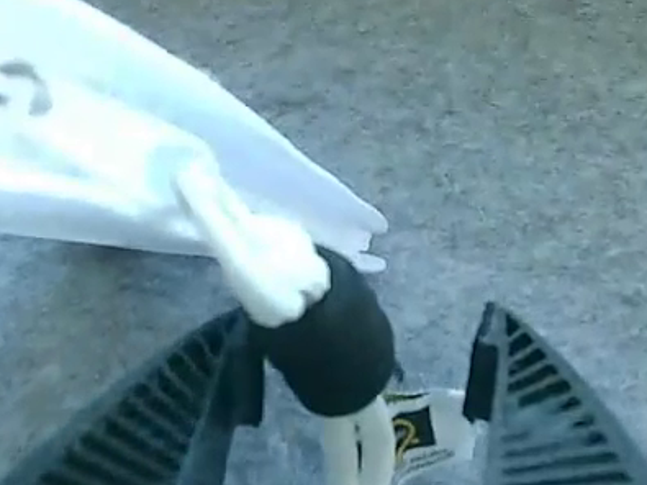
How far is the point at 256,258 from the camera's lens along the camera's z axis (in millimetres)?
107

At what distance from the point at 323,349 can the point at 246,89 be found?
0.853ft

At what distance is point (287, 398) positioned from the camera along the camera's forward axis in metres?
0.232

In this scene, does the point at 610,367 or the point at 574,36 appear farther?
the point at 574,36

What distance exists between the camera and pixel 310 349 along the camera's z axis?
0.112 meters

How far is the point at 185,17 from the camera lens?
0.413 meters

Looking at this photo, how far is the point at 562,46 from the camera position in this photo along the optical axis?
13.29 inches

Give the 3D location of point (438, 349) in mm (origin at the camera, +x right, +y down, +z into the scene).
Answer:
(36, 33, 235)

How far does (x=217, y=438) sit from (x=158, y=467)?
0.017 m

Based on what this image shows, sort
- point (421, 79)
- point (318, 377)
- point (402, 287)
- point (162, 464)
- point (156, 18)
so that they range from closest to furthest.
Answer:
point (162, 464) < point (318, 377) < point (402, 287) < point (421, 79) < point (156, 18)

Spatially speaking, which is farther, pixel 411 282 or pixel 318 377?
pixel 411 282

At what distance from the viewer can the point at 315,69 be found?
0.355 metres

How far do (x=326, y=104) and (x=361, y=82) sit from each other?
21mm

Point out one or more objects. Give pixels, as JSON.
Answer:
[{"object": "pouch", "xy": [20, 120]}, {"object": "white cord", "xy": [241, 243]}]

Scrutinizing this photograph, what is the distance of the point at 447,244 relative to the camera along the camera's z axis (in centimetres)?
26.4

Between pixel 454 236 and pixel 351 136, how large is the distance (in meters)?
0.074

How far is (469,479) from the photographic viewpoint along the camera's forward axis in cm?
20.6

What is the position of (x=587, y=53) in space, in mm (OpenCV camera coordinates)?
(119, -86, 330)
